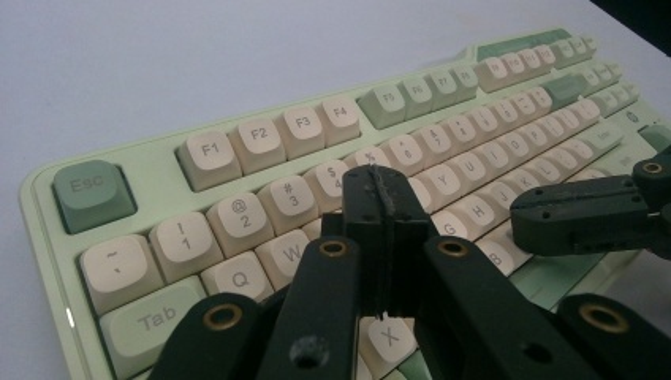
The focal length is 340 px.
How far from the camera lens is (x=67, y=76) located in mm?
168

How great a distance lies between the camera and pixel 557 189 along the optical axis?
128 millimetres

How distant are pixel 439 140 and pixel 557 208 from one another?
0.184ft

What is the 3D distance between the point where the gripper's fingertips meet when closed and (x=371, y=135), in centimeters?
5.3

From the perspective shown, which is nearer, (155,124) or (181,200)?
(181,200)

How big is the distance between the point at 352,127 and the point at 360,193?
2.45 inches

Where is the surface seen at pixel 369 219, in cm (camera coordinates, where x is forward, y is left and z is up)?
(8.1, -0.8, -0.7)

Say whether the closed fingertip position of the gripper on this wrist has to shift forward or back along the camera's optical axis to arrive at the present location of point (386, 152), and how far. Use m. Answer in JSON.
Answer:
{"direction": "forward", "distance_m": 0.034}

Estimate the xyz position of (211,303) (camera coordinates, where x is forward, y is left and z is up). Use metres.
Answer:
(0.061, 0.022, -0.020)

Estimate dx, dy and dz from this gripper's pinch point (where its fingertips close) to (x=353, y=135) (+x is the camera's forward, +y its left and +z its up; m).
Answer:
(0.039, 0.002, 0.026)

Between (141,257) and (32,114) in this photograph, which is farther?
(32,114)

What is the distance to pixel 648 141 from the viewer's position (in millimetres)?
224

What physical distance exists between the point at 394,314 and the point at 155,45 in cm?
19.8

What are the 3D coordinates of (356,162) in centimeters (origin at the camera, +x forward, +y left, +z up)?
(13.6, -0.8, 1.1)

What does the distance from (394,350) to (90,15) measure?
9.27 inches

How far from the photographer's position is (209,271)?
10.4 cm

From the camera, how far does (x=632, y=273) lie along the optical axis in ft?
0.620

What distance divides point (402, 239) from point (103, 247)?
0.082 meters

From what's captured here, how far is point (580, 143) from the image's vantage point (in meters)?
0.192

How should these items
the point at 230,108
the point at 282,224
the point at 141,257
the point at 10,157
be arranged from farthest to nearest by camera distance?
the point at 230,108 → the point at 10,157 → the point at 282,224 → the point at 141,257

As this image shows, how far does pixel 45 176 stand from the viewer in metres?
0.108

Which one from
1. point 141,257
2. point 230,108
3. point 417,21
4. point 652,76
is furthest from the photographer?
point 652,76

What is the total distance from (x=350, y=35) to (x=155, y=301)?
0.722ft

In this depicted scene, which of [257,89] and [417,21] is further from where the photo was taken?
[417,21]

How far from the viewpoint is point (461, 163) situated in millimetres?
156

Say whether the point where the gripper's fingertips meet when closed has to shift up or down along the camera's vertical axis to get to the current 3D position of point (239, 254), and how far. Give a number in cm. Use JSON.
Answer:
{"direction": "down", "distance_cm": 1.8}

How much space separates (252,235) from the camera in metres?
0.111
